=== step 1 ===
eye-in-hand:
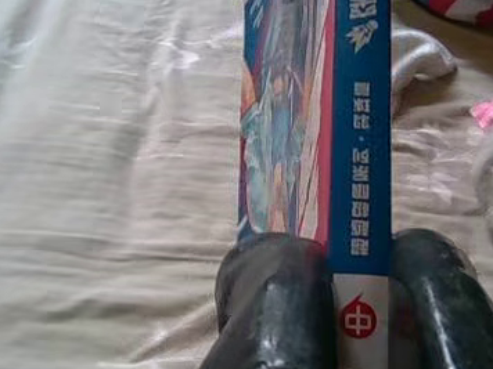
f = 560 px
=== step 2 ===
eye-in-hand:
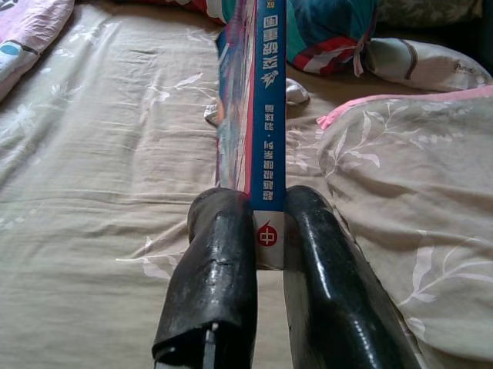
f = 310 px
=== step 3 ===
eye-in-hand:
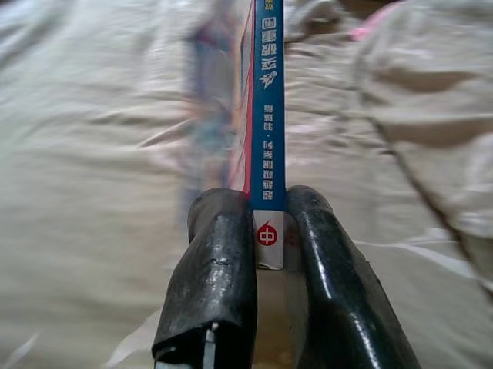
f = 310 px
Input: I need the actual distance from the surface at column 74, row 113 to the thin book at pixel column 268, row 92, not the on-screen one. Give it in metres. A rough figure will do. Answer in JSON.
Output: {"result_m": 0.35}
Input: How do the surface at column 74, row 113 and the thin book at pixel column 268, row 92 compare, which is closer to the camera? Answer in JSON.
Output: {"result": "thin book at pixel column 268, row 92"}
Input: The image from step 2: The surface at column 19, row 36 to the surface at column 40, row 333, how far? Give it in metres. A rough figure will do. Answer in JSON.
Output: {"result_m": 0.58}
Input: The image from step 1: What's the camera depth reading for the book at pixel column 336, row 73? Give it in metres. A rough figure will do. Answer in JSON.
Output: {"result_m": 0.10}
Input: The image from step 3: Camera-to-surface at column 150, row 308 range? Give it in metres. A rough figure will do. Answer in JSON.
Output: {"result_m": 0.23}
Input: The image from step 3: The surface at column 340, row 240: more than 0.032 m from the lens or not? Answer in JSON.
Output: {"result": true}
